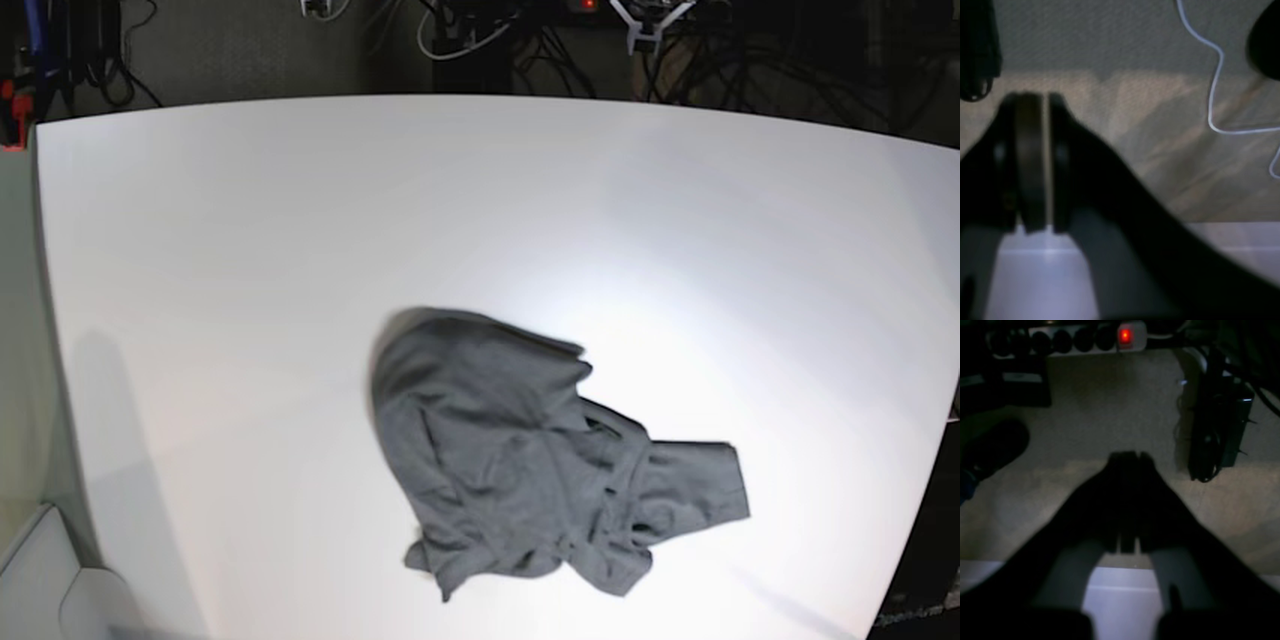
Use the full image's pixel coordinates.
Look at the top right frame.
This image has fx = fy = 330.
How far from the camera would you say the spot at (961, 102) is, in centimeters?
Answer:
63.2 centimeters
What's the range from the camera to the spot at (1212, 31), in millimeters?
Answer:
646 millimeters
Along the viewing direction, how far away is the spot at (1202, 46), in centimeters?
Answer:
66.3 centimeters
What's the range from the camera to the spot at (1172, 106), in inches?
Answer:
29.9 inches
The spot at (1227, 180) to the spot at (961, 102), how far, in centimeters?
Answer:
74.1 centimeters
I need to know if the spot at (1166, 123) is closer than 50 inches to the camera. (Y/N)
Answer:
Y
